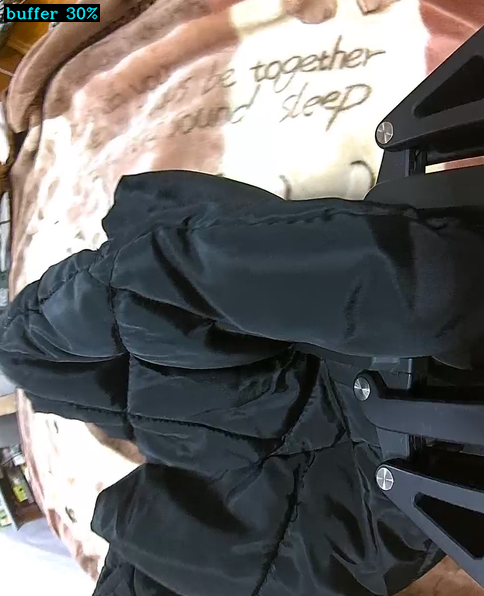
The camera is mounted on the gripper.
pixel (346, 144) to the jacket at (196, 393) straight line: 23.2 centimeters
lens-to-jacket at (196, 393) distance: 13.3 centimeters
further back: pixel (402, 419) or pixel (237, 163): Pixel (237, 163)
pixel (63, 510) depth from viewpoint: 70.8 centimeters
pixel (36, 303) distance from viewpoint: 11.8 centimeters
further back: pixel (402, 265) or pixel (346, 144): Pixel (346, 144)
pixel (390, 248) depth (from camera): 6.5 centimeters
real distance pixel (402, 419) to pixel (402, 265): 3.8 centimeters
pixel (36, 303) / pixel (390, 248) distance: 14.5 centimeters
